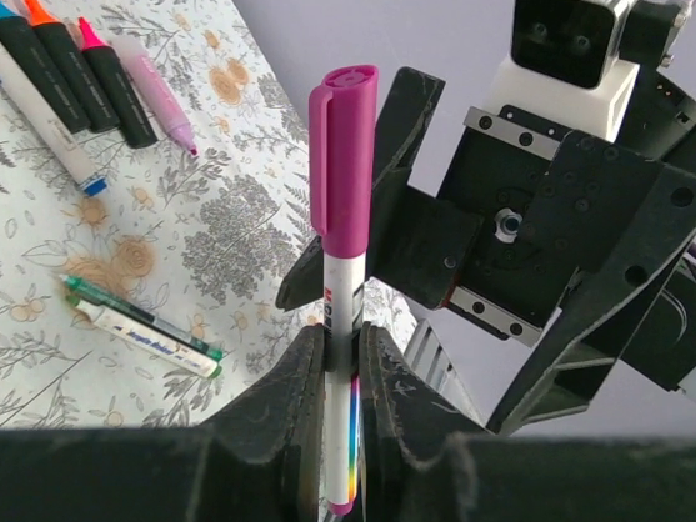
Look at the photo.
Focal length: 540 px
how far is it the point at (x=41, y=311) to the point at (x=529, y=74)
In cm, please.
~27 cm

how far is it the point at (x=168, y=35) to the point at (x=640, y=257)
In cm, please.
~44 cm

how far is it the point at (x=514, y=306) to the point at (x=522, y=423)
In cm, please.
~8 cm

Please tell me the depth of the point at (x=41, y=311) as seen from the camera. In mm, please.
It's roughly 292 mm from the lens.

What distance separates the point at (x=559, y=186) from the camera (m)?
0.22 m, roughly.

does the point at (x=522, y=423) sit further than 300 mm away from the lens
No.

